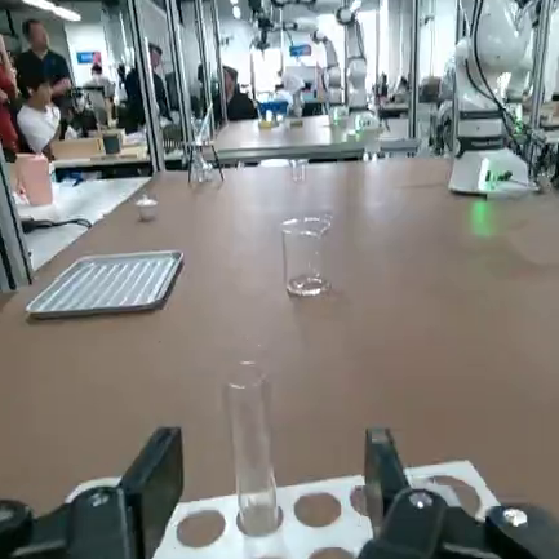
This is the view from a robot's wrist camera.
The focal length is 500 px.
<question>How far across, left or right, is the test tube at (245, 391) from the jaws?</question>
<answer>left 0.015 m</answer>
<question>Along the approach axis only, how far from the fingertips to the test tube at (245, 391)?</question>
<answer>0.049 m</answer>
